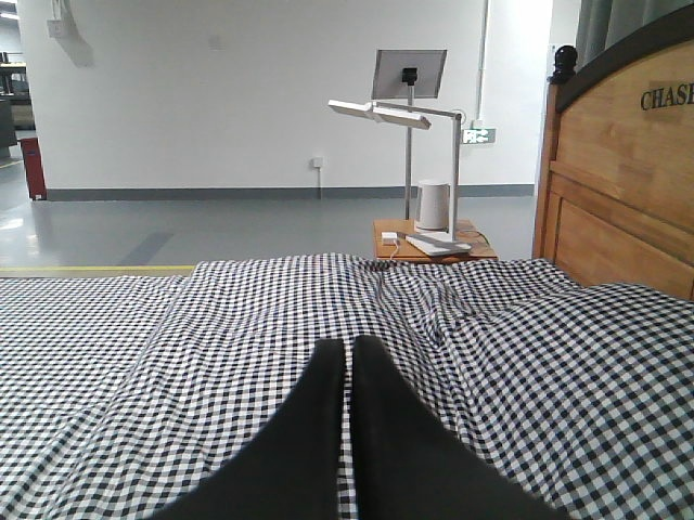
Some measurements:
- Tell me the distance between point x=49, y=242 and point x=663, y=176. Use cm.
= 353
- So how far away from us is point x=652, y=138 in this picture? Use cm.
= 101
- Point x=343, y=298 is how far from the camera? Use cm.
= 109
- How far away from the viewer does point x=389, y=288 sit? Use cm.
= 134
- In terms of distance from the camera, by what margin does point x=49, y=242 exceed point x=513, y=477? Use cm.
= 276
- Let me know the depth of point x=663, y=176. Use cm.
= 97
